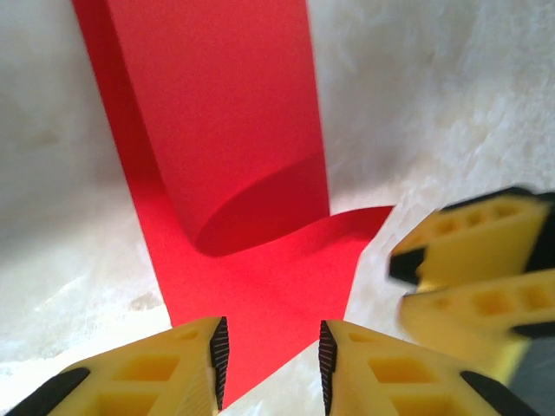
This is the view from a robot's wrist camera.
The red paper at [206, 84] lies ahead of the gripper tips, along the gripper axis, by 7.7 cm.
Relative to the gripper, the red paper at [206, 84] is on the left.
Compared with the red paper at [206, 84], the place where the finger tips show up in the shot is lower.
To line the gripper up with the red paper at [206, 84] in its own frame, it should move 2.8 cm left and 5.8 cm up.
